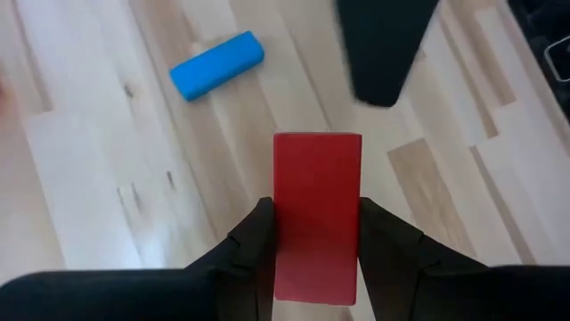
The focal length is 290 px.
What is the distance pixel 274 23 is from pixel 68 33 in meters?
0.17

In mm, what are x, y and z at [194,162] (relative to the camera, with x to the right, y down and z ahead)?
(-72, -1, 224)

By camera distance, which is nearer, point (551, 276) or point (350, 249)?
point (551, 276)

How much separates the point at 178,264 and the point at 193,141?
0.09m

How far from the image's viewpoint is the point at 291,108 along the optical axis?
0.25 meters

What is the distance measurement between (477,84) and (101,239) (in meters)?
0.37

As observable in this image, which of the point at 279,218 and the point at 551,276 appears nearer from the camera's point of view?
the point at 551,276

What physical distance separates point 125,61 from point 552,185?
16.81 inches

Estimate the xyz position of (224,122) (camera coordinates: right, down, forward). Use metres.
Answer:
(-0.051, -0.033, 0.235)

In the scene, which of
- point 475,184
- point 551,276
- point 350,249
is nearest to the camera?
point 551,276

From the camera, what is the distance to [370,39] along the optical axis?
0.07 meters

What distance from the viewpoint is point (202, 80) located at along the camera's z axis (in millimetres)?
223

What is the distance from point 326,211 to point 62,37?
0.818ft

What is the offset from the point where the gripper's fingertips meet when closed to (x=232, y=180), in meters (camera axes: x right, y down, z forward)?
(-0.053, -0.006, 0.118)

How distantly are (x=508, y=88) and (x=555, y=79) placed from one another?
2.52 inches

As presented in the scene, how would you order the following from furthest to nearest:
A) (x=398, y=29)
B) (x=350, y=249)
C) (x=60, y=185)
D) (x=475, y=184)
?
(x=475, y=184) > (x=60, y=185) > (x=350, y=249) > (x=398, y=29)

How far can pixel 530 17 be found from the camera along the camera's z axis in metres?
0.33

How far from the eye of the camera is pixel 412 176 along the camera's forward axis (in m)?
0.27

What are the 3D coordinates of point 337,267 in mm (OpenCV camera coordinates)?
(17, 35, 98)

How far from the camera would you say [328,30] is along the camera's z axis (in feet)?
0.90

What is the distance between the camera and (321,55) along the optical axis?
0.27 metres

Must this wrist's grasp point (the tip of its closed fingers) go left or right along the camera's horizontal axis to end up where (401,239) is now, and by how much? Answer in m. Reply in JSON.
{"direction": "right", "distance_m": 0.018}

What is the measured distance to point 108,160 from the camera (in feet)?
0.69

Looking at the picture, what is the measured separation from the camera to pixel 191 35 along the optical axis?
24.3 centimetres

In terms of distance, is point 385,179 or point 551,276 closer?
point 551,276

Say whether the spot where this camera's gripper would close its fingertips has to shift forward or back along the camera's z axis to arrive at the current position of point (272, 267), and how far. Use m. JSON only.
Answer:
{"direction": "back", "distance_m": 0.025}

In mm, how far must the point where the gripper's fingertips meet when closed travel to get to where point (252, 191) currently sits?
126
